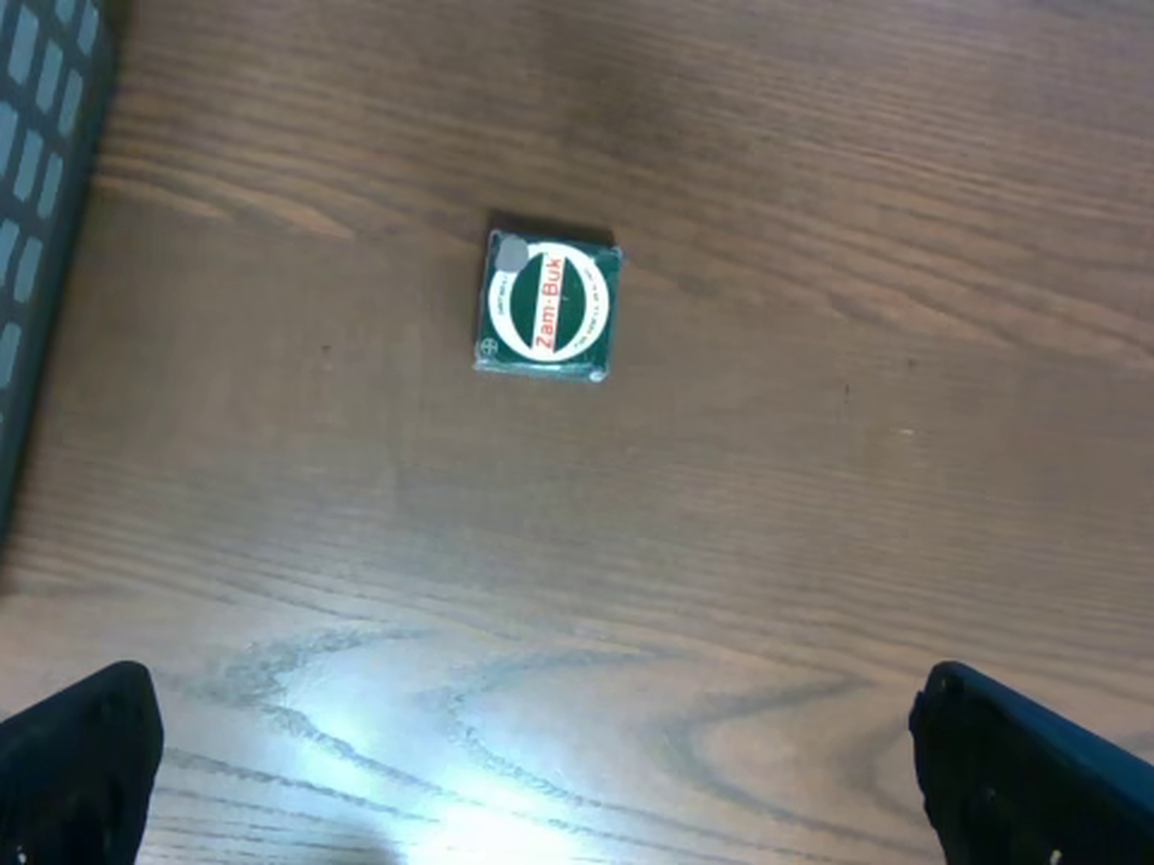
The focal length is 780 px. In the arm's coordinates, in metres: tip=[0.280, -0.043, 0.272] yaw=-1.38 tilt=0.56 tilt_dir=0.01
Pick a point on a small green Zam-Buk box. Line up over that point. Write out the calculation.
Small green Zam-Buk box: pixel (554, 275)
Where the gripper would land: (461, 559)
Offset right in the image ≈ 0.039 m
Offset up in the image ≈ 0.133 m
Image right, in the arm's axes = (cos(yaw), sin(yaw)) = (cos(-1.38), sin(-1.38)) = (0.190, -0.982)
Image up, in the arm's axes = (-sin(yaw), cos(yaw)) = (0.982, 0.190)
Move = offset right * image right + offset up * image up = 0.039 * (0.190, -0.982) + 0.133 * (0.982, 0.190) = (0.138, -0.013) m
New position = tip + move = (0.280, -0.043) + (0.138, -0.013) = (0.418, -0.056) m
Distance to move = sqrt(0.138^2 + (-0.013)^2) = 0.139 m
Lined up before the move (within 0.02 m)? 0.139 >= 0.02, so no
